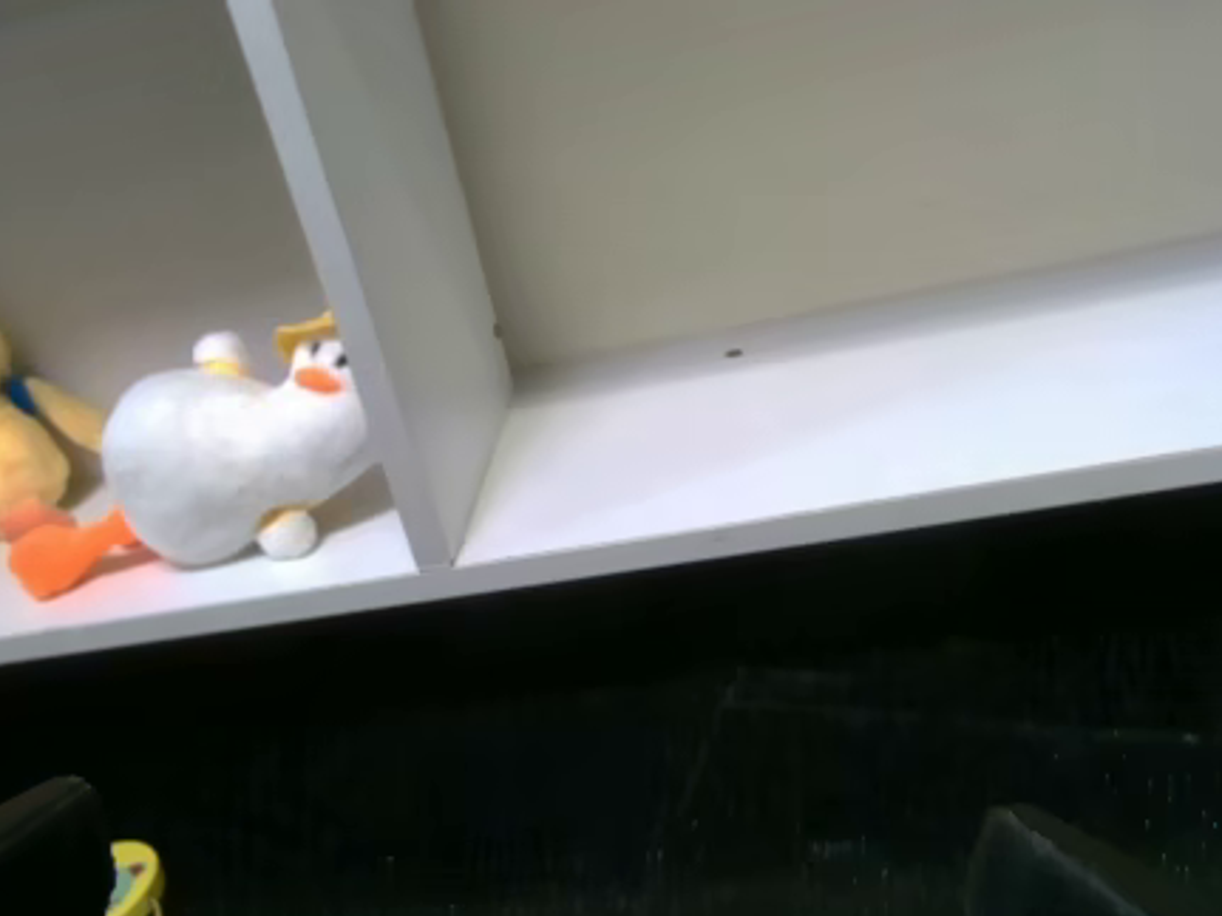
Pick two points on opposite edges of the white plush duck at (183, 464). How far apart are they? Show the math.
Actual size ≈ 7.5 cm
Opposite edges: (168, 371), (200, 561)
Apparent size = √((200 − 168)² + (561 − 371)²) = 193 px
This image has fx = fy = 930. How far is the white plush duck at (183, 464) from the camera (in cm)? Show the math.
Distance = focal length × actual size ÷ apparent size = 930 × 7.5 ÷ 193 = 36.1 cm
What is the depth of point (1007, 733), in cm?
31.4
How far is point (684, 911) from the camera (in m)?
0.283
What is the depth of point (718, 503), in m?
0.319
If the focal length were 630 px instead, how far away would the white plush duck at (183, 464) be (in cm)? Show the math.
Distance = focal length × actual size ÷ apparent size = 630 × 7.5 ÷ 193 = 24.5 cm
